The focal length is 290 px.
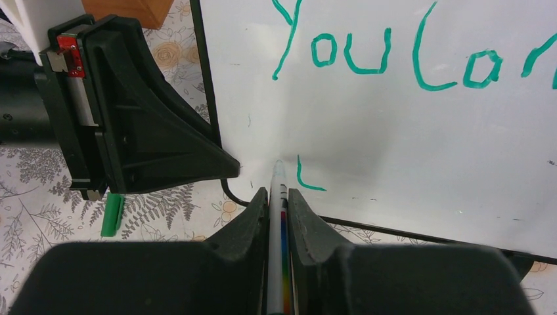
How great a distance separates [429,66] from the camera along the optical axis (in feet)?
0.479

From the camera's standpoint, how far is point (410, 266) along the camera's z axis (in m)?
0.032

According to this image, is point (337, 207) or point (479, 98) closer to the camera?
point (479, 98)

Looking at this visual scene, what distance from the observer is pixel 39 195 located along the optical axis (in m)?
0.289

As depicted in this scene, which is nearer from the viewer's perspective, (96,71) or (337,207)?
(96,71)

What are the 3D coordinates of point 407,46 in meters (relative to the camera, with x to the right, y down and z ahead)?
(0.064, -0.058, 0.143)

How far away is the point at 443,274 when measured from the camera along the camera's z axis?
32 mm

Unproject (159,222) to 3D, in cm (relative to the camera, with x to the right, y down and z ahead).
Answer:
(-11.5, 5.8, 26.9)

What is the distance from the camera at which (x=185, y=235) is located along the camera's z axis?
262 mm

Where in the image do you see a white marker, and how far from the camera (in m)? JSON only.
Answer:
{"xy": [278, 180], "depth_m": 0.174}

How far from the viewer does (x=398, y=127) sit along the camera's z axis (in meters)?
0.170

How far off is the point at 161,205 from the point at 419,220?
0.228m

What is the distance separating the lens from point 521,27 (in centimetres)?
12.8

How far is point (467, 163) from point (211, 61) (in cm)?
16.9

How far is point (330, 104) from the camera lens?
6.79 inches

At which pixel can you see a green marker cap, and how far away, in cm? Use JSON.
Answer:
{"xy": [111, 213], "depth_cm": 26.7}

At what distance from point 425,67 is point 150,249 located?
0.514 ft

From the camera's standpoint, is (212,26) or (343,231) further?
(343,231)

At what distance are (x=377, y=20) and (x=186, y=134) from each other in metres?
0.131
